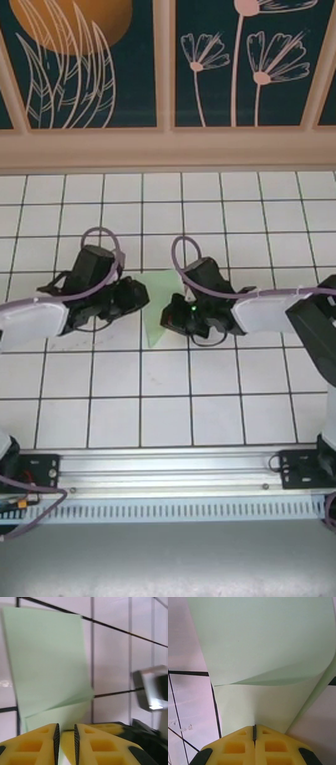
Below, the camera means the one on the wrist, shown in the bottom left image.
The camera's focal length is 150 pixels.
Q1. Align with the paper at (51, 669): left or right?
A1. left

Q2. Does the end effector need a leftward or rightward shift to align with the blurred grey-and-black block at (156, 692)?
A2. right

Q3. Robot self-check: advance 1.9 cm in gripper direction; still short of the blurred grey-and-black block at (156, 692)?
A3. yes

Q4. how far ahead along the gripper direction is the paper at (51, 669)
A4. 71 mm

